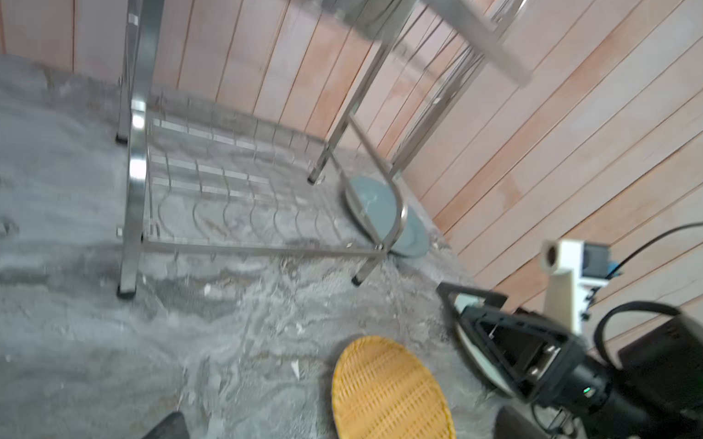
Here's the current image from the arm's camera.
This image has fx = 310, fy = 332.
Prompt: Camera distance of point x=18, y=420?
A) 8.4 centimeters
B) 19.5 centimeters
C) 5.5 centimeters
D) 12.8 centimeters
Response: B

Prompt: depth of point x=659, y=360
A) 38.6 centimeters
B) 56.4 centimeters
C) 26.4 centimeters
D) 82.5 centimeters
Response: C

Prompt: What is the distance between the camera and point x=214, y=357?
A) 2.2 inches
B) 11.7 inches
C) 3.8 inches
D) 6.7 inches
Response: B

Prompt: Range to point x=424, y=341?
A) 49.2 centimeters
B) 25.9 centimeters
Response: A

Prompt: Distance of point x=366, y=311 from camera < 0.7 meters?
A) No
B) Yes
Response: B

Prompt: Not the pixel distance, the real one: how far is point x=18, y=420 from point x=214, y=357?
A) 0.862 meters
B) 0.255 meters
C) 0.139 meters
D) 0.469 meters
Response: C

